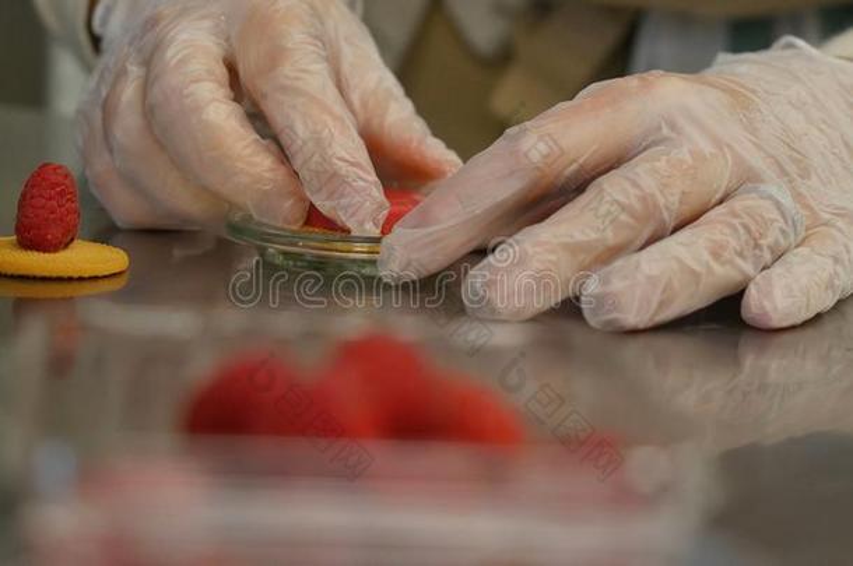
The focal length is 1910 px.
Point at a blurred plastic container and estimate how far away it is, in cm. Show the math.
Pixel: (343, 481)
Edges: (30, 436), (712, 487)
Size in the image = √((712 − 30)² + (487 − 436)²) = 684 px
Physical size ≈ 12.5 cm
Distance from the camera = focal length × physical size ÷ size in the image = 1910 × 12.5 ÷ 684 = 34.9 cm
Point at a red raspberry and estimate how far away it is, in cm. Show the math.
Pixel: (389, 383)
Edges: (344, 343), (435, 426)
Size in the image = √((435 − 344)² + (426 − 343)²) = 123 px
Physical size ≈ 2.6 cm
Distance from the camera = focal length × physical size ÷ size in the image = 1910 × 2.6 ÷ 123 = 40.4 cm
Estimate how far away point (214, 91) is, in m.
0.533
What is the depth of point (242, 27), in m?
0.551
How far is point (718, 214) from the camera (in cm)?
48.7
